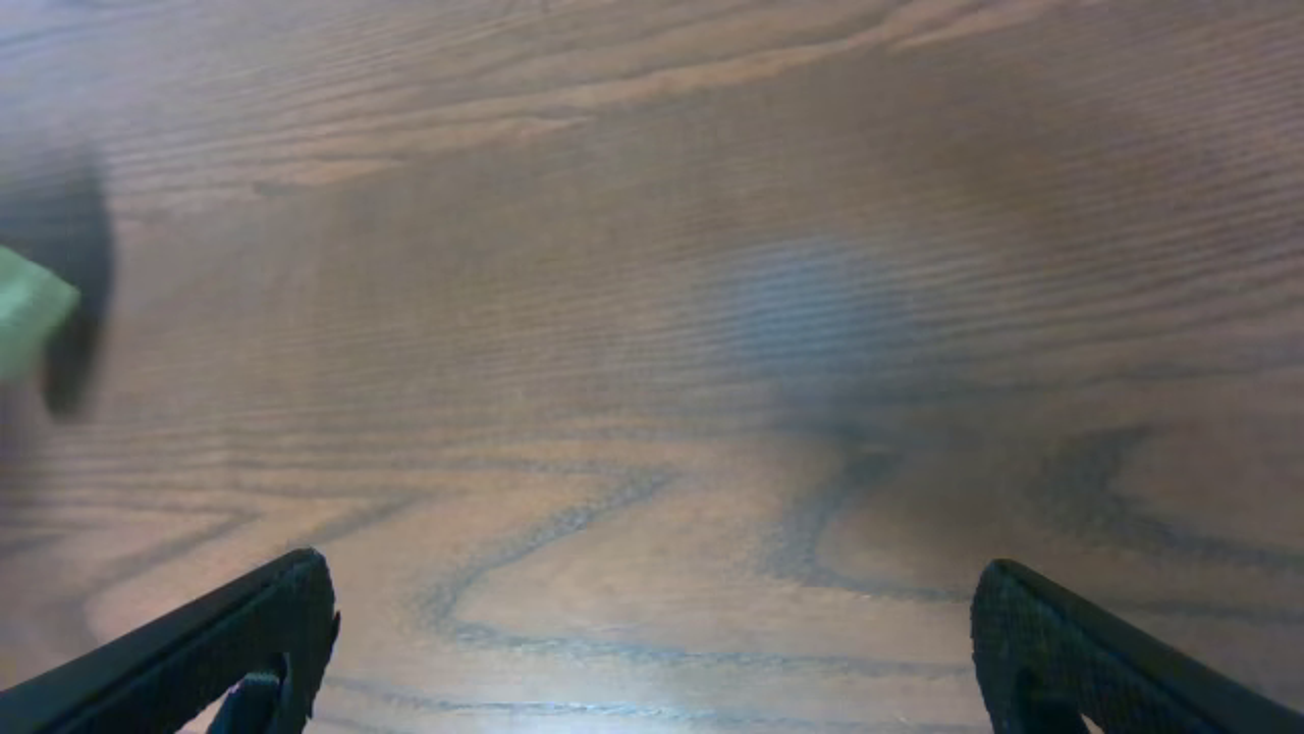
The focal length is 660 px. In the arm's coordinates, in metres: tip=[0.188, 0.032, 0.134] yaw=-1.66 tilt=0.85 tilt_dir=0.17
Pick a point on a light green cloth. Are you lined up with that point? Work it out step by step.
Light green cloth: at (37, 298)
Going straight down, the gripper lands at: (764, 623)
Error right in the picture ≈ -0.378 m
Error up in the picture ≈ 0.160 m
Picture right, in the arm's axes = (cos(yaw), sin(yaw)) = (cos(-1.66), sin(-1.66)) = (-0.089, -0.996)
Picture up, in the arm's axes = (-sin(yaw), cos(yaw)) = (0.996, -0.089)
Move = error right × picture right + error up × picture up = -0.378 × (-0.089, -0.996) + 0.160 × (0.996, -0.089) = (0.193, 0.362) m
Goal = tip + move = (0.188, 0.032) + (0.193, 0.362) = (0.381, 0.394) m
Distance to move = √(0.193² + 0.362²) = 0.410 m
Lined up (within 0.02 m)? 0.410 ≥ 0.02, so no
